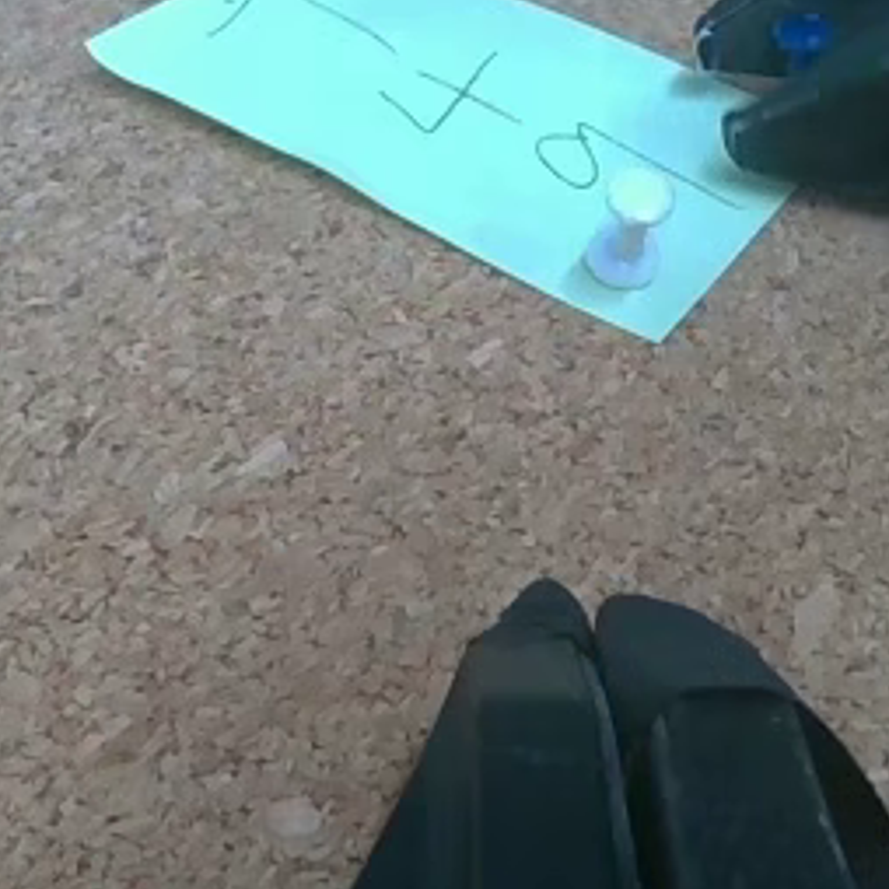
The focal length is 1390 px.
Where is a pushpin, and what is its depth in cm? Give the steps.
Position in the image: (617, 257)
Opposite edges: (614, 288), (642, 169)
Size in the image = sqrt((642 - 614)**2 + (288 - 169)**2) = 122 px
True size ~ 1.3 cm
Distance = focal length * true size / size in the image = 1390 * 1.3 / 122 = 14.8 cm
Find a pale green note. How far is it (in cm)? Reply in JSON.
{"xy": [477, 113], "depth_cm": 16.2}
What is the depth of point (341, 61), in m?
0.166
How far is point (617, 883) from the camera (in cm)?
6.6
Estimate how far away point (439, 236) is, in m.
0.145
